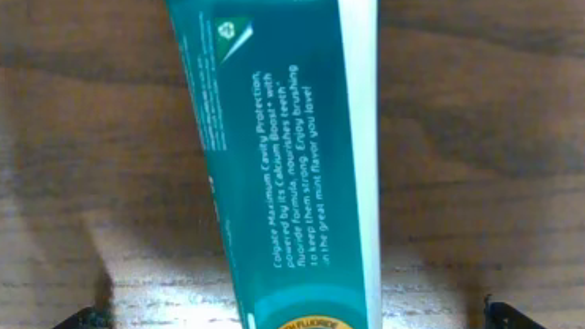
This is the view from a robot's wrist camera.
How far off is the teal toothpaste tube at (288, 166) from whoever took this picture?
It's 2.8 inches away.

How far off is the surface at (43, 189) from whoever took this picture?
It's 3.5 inches away.

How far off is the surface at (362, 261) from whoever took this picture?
It's 2.9 inches away.

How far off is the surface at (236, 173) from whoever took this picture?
It's 2.9 inches away.

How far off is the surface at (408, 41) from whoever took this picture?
It's 3.3 inches away.

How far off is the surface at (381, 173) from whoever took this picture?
It's 3.5 inches away.

